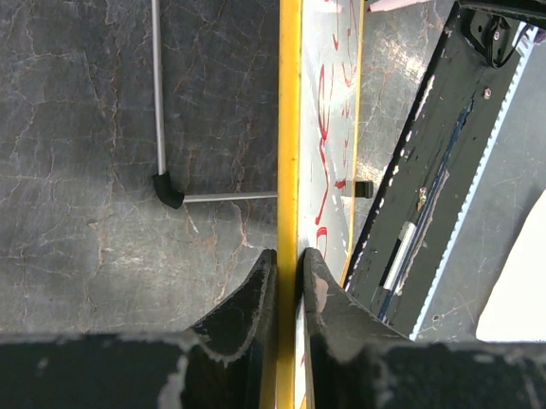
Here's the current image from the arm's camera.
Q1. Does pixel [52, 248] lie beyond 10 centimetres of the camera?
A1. yep

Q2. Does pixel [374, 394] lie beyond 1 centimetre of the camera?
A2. yep

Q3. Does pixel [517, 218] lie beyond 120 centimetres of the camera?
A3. nope

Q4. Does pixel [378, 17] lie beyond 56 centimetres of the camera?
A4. nope

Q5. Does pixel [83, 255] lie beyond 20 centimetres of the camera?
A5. yep

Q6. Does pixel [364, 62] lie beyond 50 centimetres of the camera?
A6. nope

